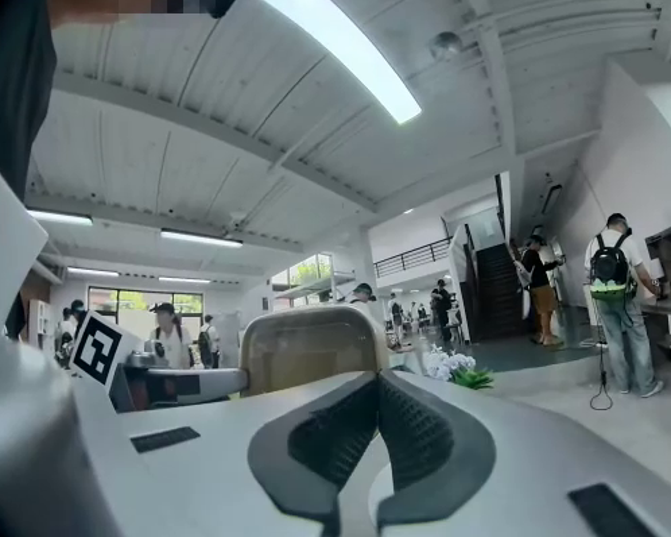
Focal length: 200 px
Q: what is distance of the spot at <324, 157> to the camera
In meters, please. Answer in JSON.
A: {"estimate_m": 2.156}
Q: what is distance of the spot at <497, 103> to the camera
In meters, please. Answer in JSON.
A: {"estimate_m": 1.229}
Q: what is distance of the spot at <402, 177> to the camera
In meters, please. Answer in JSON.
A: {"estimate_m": 2.536}
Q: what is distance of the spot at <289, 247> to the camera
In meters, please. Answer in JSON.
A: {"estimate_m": 4.228}
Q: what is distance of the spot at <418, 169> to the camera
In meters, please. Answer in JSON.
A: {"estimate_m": 2.367}
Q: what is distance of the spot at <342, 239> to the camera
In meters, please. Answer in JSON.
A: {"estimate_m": 3.608}
